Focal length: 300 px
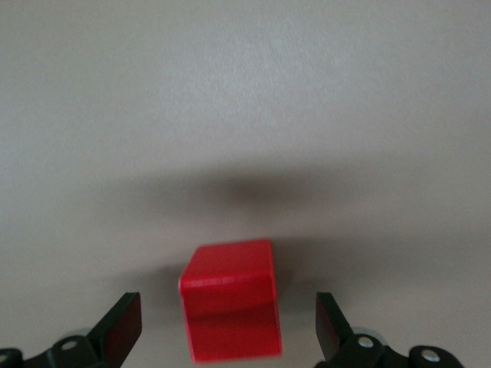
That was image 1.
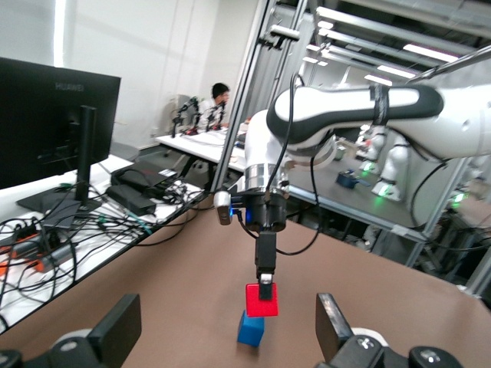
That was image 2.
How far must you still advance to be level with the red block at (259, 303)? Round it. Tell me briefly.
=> The red block at (259, 303): 14 inches.
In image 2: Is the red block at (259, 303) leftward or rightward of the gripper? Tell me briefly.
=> From what I can see, right.
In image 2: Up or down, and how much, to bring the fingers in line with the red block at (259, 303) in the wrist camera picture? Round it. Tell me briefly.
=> Approximately 7 inches down.
